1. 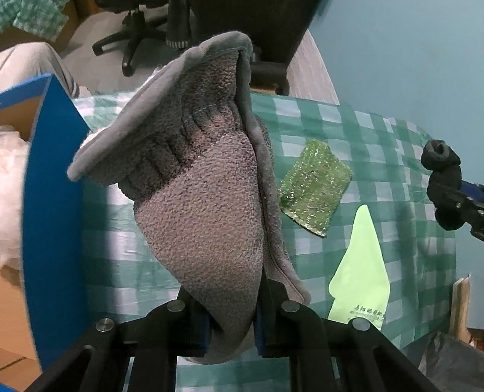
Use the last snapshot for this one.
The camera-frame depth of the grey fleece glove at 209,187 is 71 millimeters.
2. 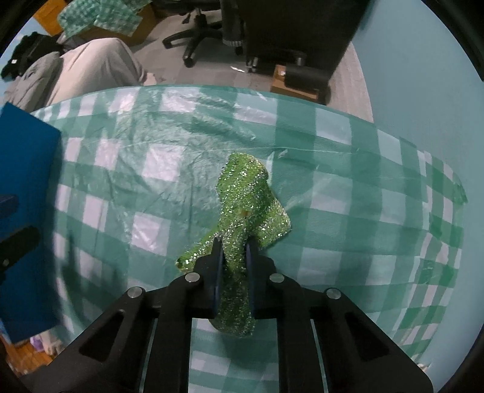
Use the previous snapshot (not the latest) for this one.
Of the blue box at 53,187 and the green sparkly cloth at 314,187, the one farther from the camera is the green sparkly cloth.
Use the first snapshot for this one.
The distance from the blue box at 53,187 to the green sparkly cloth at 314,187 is 269 millimeters.
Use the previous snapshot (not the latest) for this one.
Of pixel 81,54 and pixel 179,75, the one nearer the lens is pixel 179,75.
